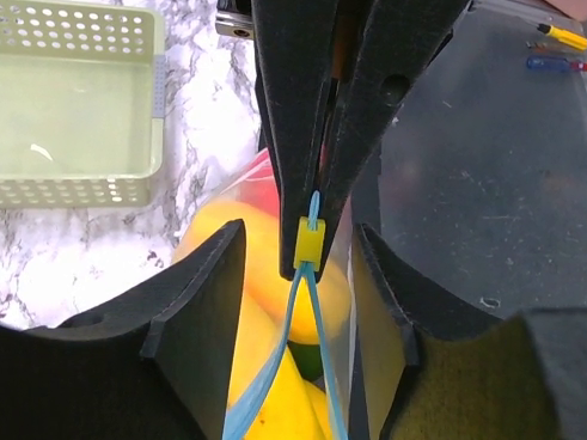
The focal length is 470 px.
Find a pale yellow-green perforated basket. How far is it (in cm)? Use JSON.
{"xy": [48, 89], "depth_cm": 52.2}
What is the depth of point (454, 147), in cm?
65.1
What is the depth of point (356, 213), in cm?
55.7
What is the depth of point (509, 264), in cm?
58.5
